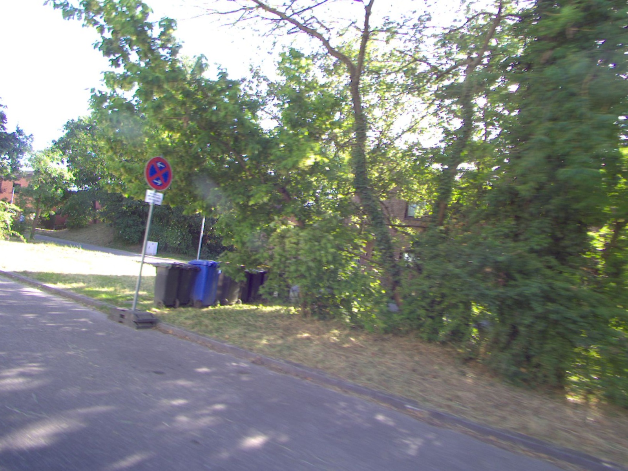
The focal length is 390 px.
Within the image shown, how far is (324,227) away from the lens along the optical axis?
7295 millimetres

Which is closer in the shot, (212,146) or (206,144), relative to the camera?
(206,144)

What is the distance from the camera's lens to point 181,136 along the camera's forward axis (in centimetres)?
729

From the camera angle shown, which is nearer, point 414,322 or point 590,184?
point 590,184

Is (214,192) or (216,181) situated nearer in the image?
(214,192)

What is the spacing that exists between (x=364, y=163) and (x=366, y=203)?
882mm

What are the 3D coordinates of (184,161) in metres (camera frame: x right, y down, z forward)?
(-2.60, -1.42, 7.71)

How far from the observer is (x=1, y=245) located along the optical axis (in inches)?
675

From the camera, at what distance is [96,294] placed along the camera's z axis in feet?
27.9

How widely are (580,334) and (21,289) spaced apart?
34.4 feet

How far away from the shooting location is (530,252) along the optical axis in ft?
19.7

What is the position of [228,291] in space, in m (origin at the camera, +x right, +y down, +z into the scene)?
(-2.08, 1.30, 9.30)

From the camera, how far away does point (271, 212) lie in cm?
870

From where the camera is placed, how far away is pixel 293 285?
8809 millimetres

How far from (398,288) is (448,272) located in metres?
1.94

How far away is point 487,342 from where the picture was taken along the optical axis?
6126 mm

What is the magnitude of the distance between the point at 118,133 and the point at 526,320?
920 cm

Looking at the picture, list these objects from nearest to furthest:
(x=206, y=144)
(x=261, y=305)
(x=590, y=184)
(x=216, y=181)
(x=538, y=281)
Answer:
1. (x=590, y=184)
2. (x=538, y=281)
3. (x=206, y=144)
4. (x=216, y=181)
5. (x=261, y=305)

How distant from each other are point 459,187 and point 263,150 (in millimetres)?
4556

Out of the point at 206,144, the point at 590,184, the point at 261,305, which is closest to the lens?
the point at 590,184

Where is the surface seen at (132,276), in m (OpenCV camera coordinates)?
(-6.22, 1.34, 13.02)

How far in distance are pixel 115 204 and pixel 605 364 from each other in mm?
31119

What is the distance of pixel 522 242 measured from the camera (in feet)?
20.7
